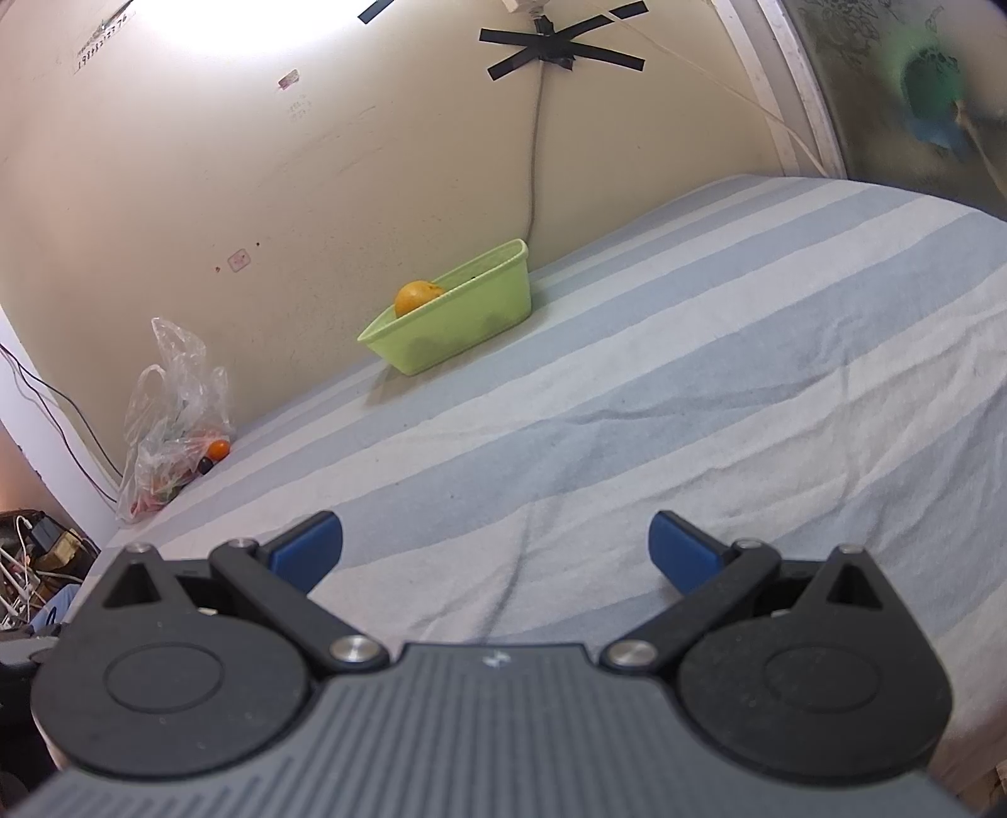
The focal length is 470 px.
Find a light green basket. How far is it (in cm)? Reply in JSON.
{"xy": [455, 318], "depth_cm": 39.2}
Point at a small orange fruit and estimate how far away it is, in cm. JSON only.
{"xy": [217, 448], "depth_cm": 58.1}
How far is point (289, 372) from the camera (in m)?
0.652
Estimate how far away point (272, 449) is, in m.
0.479
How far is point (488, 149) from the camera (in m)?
0.522
